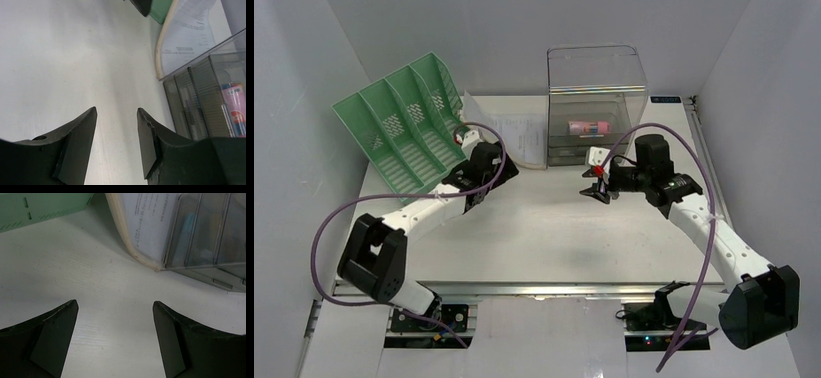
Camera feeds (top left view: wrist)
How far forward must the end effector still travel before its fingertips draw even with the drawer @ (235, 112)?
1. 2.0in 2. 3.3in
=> 1
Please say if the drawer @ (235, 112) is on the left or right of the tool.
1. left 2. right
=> 2
